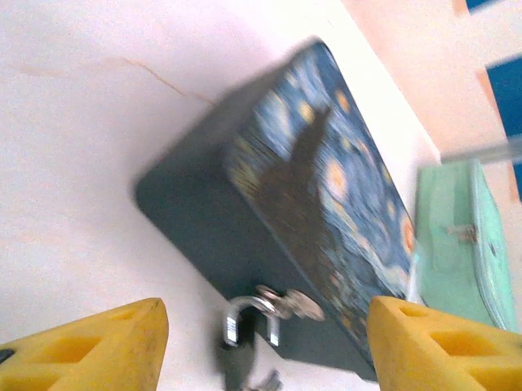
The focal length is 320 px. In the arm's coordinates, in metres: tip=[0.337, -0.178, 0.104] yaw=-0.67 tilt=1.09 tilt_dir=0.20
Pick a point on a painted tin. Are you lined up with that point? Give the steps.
Painted tin: at (326, 187)
Going straight down, the gripper lands at: (118, 307)
Gap right in the picture ≈ 0.062 m
Gap up in the picture ≈ 0.057 m
Picture right, in the arm's axes = (cos(yaw), sin(yaw)) = (cos(-0.67), sin(-0.67)) = (0.784, -0.621)
Picture up, in the arm's axes = (-sin(yaw), cos(yaw)) = (0.621, 0.784)
Move = gap right · picture right + gap up · picture up = 0.062 · (0.784, -0.621) + 0.057 · (0.621, 0.784) = (0.084, 0.006) m
New position = tip + move = (0.337, -0.178) + (0.084, 0.006) = (0.421, -0.172) m
Length of the move = √(0.084² + 0.006²) = 0.084 m
Lined up (within 0.02 m)? 0.084 ≥ 0.02, so no
